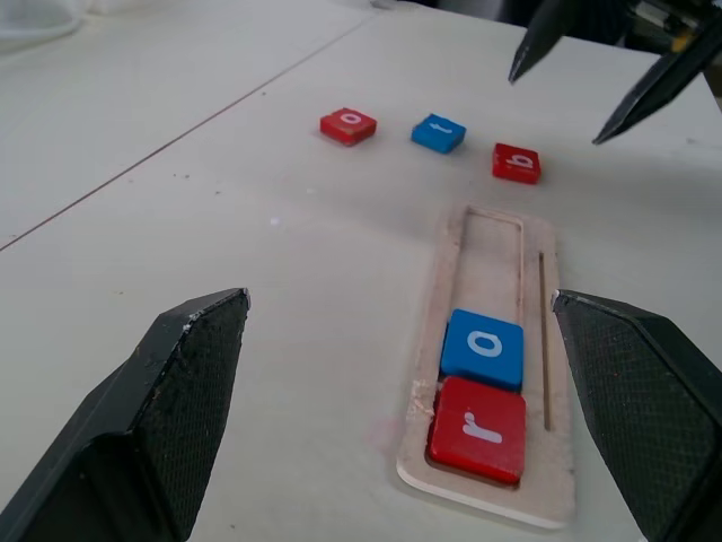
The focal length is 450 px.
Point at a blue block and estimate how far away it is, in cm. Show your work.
Location: (482, 344)
Opposite edges: (444, 339), (522, 359)
Size in pixels = √((522 - 444)² + (359 - 339)²) = 81 px
Real size ≈ 3.1 cm
Depth = focal length · real size / size in pixels = 450 · 3.1 / 81 = 17.2 cm
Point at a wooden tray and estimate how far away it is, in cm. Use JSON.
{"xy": [494, 271], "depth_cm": 21.9}
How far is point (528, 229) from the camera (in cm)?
24.4
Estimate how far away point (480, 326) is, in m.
0.18
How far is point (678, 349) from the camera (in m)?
0.07
